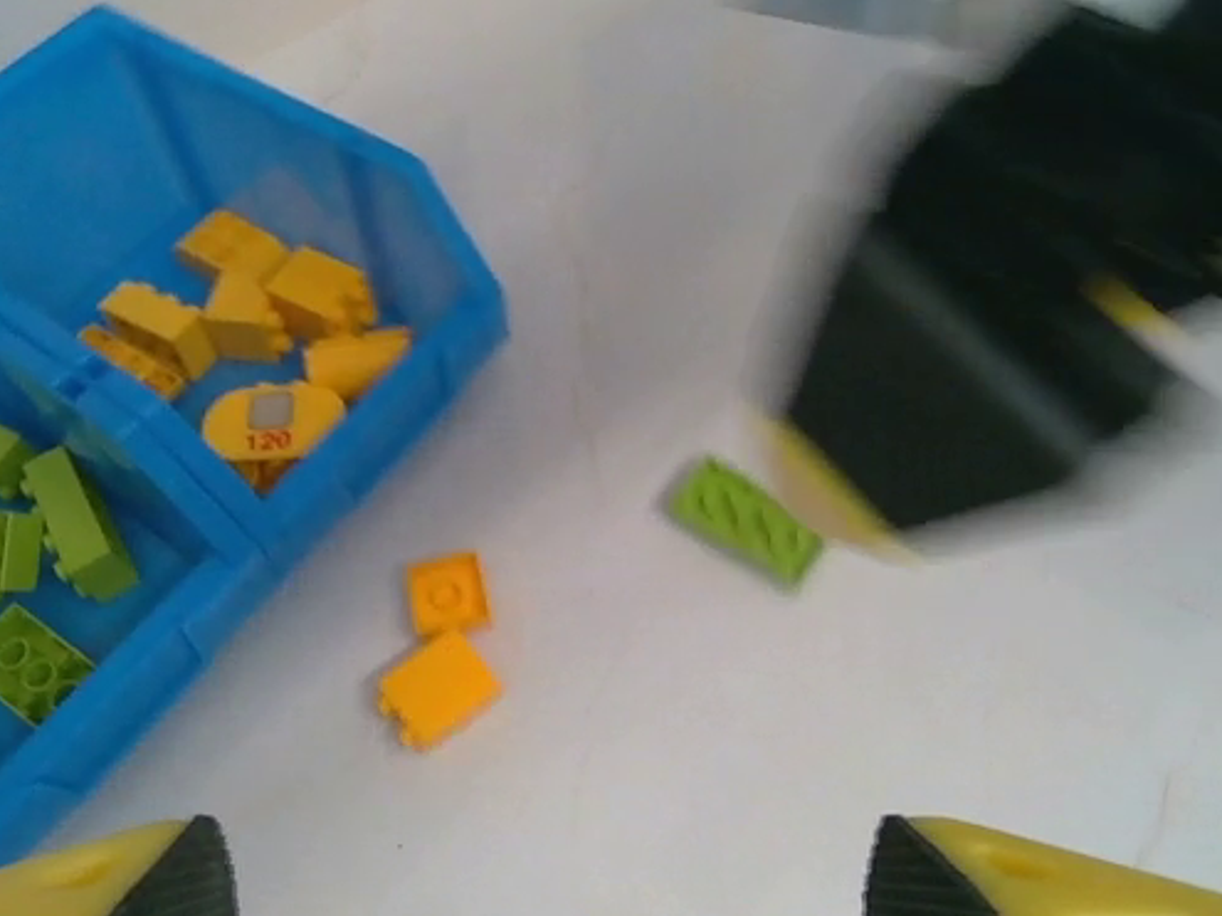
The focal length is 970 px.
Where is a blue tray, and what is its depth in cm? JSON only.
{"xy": [388, 183], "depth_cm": 39.9}
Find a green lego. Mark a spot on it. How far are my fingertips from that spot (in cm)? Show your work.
Where the fingertips would meet: pixel (548, 868), depth ≈ 9.4 cm
Green lego: pixel (744, 524), depth ≈ 41.0 cm
Ahead = object depth − fingertip depth = 41.0 − 9.4 = 31.6 cm
Right of the fingertips ≈ 8.8 cm
Down from the fingertips ≈ -2.8 cm
Distance = √(ahead² + right² + down²) = √(31.6² + 8.8² + (-2.8)²) = 32.9 cm
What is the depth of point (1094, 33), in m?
0.143
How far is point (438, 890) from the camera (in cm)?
35.4
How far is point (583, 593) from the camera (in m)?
0.409
